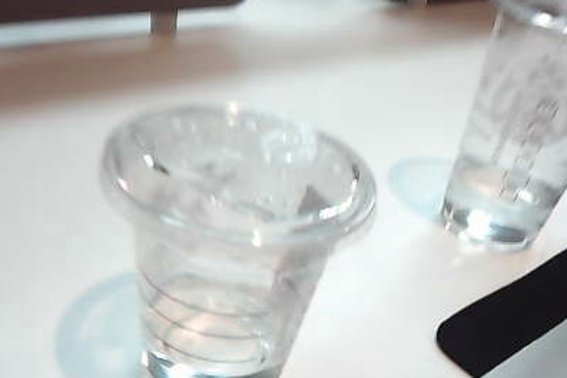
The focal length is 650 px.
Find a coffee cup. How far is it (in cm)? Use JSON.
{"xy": [232, 257], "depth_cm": 20.7}
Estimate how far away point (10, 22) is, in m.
0.490
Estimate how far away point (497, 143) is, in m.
0.388
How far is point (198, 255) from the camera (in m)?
0.208
